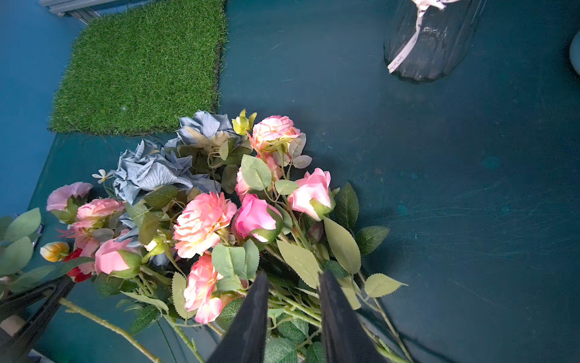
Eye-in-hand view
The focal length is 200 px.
Query: Tapping the pink rosebud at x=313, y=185 on its left side as the camera sees it: will that move the pink rosebud away from the vase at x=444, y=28?
Options: no | yes
Result: no
Query: After swapping the pink rosebud with the vase, is the pink rosebud on the right or left side of the vase, as seen by the camera?
Options: right | left
Result: right
